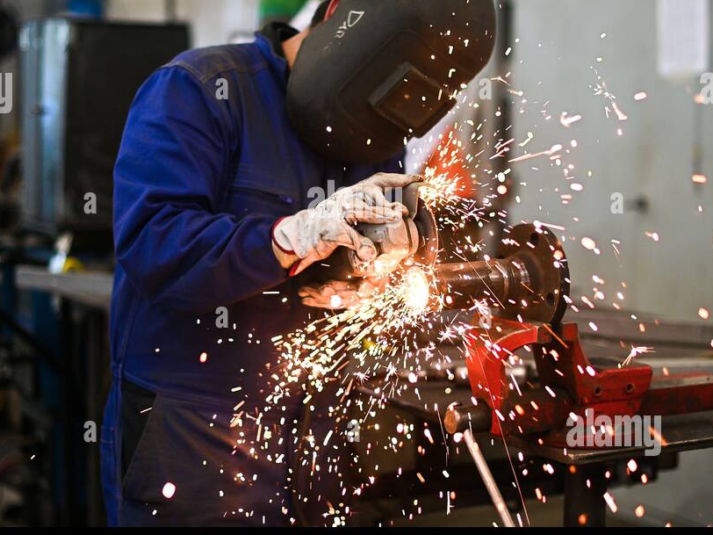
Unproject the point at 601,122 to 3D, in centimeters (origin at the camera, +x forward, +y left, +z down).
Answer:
(374, -85, -50)

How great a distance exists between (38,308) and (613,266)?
1.97 m

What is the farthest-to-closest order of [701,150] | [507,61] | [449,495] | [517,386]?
1. [507,61]
2. [701,150]
3. [449,495]
4. [517,386]

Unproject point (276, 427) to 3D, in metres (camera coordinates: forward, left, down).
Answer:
(1.82, 0.13, 0.27)

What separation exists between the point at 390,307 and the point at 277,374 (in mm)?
230

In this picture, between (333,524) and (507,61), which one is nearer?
(333,524)

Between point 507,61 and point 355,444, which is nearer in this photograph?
point 355,444

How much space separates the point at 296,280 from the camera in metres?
1.74

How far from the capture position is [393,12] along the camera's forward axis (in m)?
1.69

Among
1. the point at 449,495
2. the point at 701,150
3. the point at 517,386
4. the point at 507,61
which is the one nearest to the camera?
the point at 517,386

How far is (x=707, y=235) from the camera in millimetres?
3471

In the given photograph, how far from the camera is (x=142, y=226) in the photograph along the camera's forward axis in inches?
65.9

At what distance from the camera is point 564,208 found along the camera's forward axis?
391cm

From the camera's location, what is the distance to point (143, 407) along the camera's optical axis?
5.95 ft

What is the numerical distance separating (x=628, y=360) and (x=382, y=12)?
804 millimetres

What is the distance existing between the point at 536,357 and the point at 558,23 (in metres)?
2.37

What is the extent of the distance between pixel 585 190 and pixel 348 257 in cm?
238

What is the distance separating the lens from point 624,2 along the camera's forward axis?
3613 mm

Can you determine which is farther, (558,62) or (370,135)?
(558,62)

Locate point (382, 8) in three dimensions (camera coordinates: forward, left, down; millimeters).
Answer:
(1699, -41, -410)

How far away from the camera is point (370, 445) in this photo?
194 cm

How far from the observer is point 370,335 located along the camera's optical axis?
6.65 ft

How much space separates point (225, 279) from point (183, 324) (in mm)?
198
